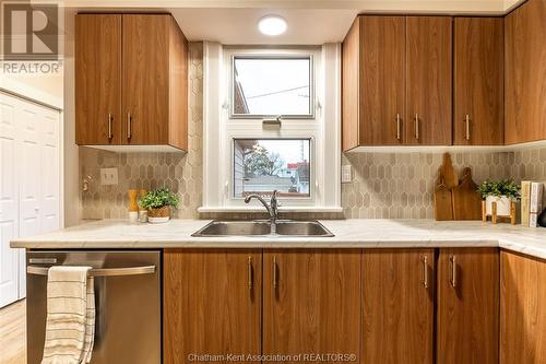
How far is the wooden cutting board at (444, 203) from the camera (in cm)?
208.6
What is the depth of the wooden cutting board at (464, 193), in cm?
208.0
